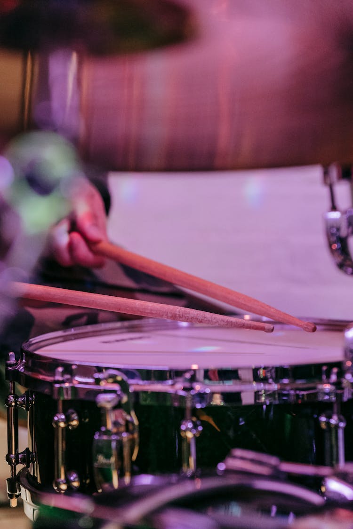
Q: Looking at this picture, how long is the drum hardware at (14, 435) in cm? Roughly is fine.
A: About 16 centimetres.
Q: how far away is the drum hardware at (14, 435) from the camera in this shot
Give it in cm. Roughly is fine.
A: Depth: 89 centimetres.
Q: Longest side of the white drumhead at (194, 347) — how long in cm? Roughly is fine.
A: Looks like 35 centimetres.
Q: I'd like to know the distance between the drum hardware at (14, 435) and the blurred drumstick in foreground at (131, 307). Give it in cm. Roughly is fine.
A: I get 19 centimetres.
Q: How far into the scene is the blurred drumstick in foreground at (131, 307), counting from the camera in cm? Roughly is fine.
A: Its depth is about 85 centimetres.
